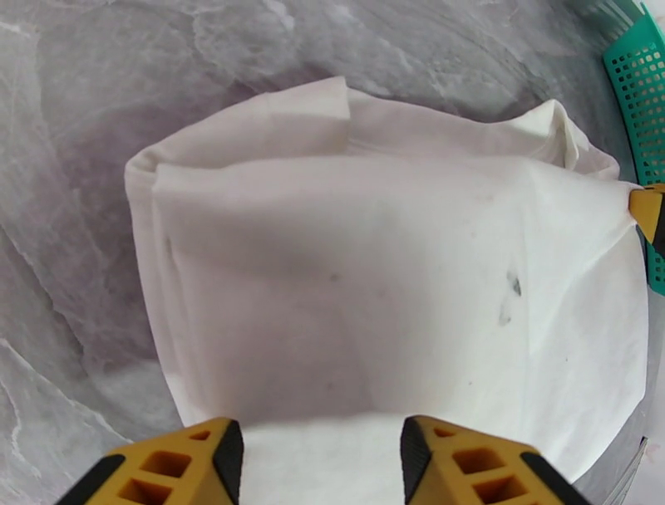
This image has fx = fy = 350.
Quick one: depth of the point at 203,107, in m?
0.115
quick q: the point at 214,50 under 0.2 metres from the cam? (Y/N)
Y.
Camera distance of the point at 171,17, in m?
0.108
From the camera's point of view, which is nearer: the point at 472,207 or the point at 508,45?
point at 472,207
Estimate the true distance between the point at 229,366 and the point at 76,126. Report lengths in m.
0.105
